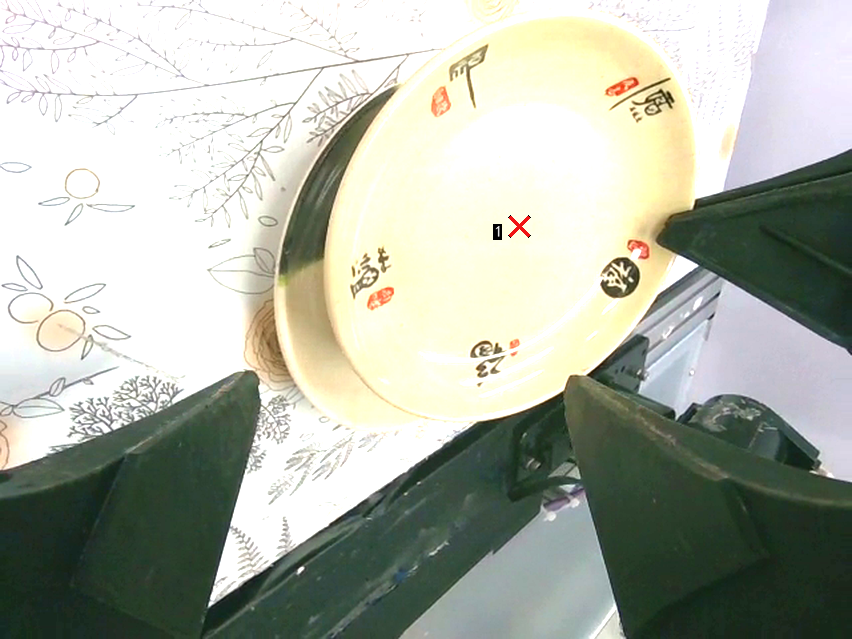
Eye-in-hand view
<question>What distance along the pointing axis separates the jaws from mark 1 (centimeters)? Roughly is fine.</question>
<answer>8 cm</answer>
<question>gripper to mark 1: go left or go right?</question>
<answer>right</answer>
